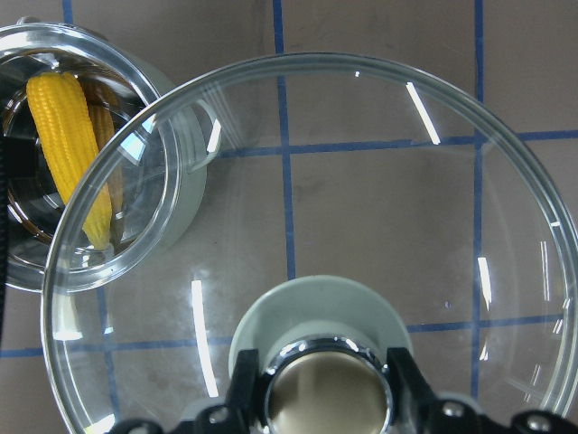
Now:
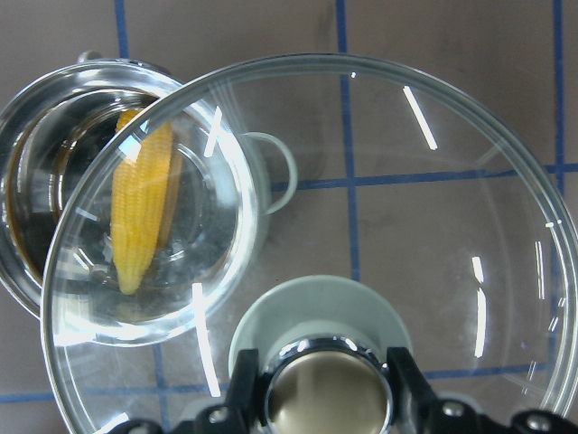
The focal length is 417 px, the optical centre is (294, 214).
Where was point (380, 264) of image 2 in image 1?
[313, 228]
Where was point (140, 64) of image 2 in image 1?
[69, 25]
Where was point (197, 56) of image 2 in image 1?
[138, 25]
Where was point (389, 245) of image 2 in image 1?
[322, 210]
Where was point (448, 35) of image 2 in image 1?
[376, 12]
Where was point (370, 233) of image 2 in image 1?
[304, 199]
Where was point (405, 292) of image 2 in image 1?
[336, 254]
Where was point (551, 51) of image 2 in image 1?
[472, 30]
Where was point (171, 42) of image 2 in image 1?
[113, 11]
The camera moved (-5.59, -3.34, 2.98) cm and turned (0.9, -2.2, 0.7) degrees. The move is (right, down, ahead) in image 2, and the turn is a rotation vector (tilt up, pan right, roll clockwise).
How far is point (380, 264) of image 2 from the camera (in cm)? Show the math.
In image 1: (313, 228)
Lens distortion: small
Corrected for the turn = (313, 228) rotated by (-0.9, 2.2, -0.7) degrees = (329, 234)
Parallax in x = 329 − 380 = -51 px
Pixels from centre = 329 − 294 = 35 px
Depth = (focal length × move right − pixels from centre × move ahead) / parallax = (417 × (-5.59) − 35 × 2.98) / (-51) = (-2331.03 − 104.3) / (-51) = -2435.33 / (-51) = 47.8 cm
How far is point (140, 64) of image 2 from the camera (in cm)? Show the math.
In image 1: (69, 25)
Lens distortion: small
Corrected for the turn = (69, 25) rotated by (-0.9, 2.2, -0.7) degrees = (89, 39)
Parallax in x = 89 − 140 = -51 px
Pixels from centre = 89 − 294 = -205 px
Depth = (focal length × move right − pixels from centre × move ahead) / parallax = (417 × (-5.59) − (-205) × 2.98) / (-51) = (-2331.03 − (-610.9)) / (-51) = -1720.13 / (-51) = 33.7 cm
